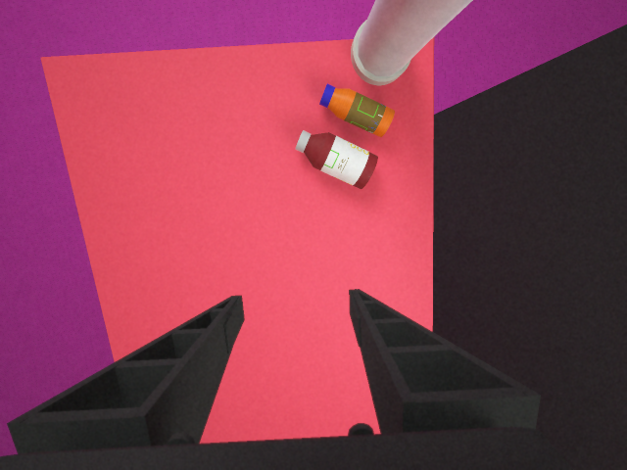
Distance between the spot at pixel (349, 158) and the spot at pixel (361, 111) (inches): 3
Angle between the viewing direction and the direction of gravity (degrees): 12
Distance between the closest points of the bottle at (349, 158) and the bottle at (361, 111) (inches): 1
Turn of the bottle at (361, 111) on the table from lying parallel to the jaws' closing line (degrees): 25
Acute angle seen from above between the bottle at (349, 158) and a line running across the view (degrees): 24
